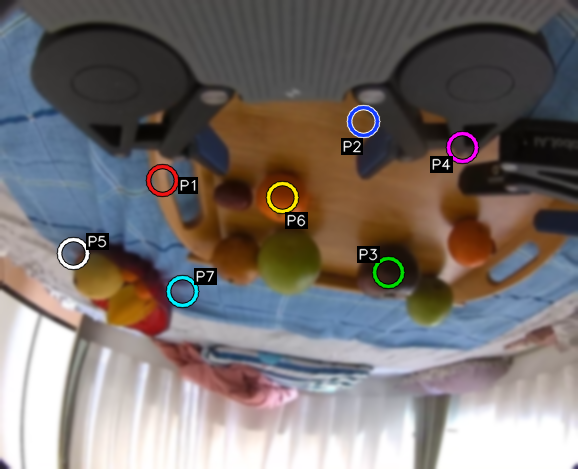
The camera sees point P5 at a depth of 15.7 in.
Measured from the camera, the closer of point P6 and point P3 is point P6.
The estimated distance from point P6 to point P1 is 3.4 in.
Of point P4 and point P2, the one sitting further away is point P2.
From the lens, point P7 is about 18.1 in away.
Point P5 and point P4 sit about 23.1 in from each other.
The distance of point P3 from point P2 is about 5.5 in.
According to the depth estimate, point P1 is 6.8 in from the camera.
